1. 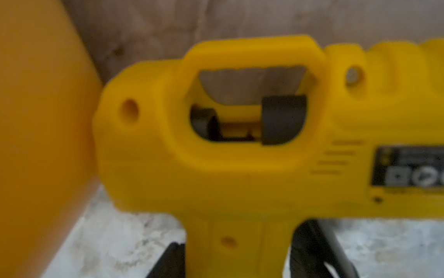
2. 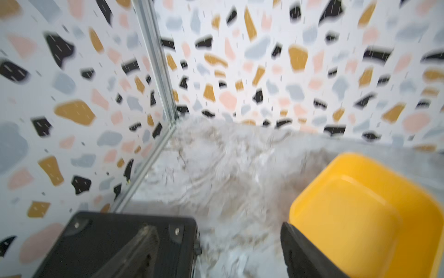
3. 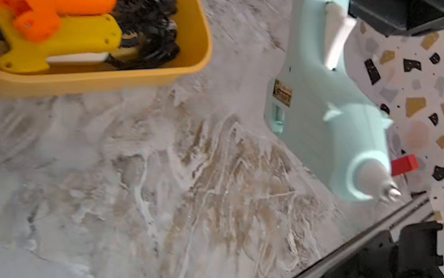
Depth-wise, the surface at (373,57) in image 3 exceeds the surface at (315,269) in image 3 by 12.5 inches.
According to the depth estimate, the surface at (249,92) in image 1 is 2.9 inches from the camera.
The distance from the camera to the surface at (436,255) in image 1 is 3.7 inches.
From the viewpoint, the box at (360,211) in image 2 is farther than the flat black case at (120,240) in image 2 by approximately 3.3 inches.
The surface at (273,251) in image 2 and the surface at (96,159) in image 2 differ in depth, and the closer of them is the surface at (273,251) in image 2.
